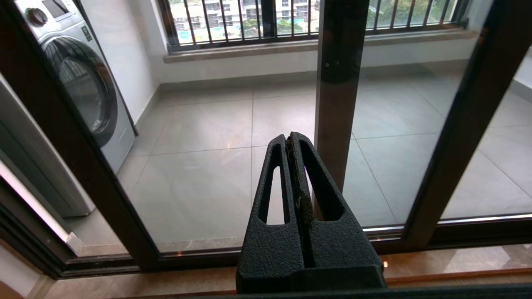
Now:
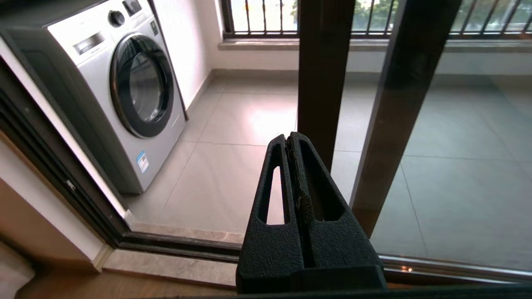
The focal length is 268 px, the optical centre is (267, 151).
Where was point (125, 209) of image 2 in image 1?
[68, 232]
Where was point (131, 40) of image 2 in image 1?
[57, 41]
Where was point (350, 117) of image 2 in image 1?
[303, 112]
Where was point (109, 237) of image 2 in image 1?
[48, 266]
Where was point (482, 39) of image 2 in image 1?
[409, 31]
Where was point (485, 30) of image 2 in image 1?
[410, 24]
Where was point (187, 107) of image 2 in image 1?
[135, 121]
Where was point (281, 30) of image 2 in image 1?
[226, 38]
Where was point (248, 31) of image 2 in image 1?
[193, 42]
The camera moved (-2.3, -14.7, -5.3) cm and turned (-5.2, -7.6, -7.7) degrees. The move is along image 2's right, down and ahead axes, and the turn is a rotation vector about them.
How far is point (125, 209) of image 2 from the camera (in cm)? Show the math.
Same point in image 1: (68, 232)
Lens distortion: small
Without the rotation = (68, 232) rotated by (5.2, 7.6, 7.7) degrees = (115, 178)
Parallax in y = 178 − 209 = -31 px
Pixels from centre = 178 − 151 = 27 px
Depth = (focal length × move down − pixels from centre × move ahead) / parallax = (268 × (-14.7) − 27 × (-5.3)) / (-31) = (-3939.6 − (-143.1)) / (-31) = -3796.5 / (-31) = 122.5 cm
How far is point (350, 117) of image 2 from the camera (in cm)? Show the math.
Same point in image 1: (303, 112)
Lens distortion: small
Without the rotation = (303, 112) rotated by (5.2, 7.6, 7.7) degrees = (348, 93)
Parallax in y = 93 − 117 = -24 px
Pixels from centre = 93 − 151 = -58 px
Depth = (focal length × move down − pixels from centre × move ahead) / parallax = (268 × (-14.7) − (-58) × (-5.3)) / (-24) = (-3939.6 − 307.4) / (-24) = -4247 / (-24) = 177.0 cm
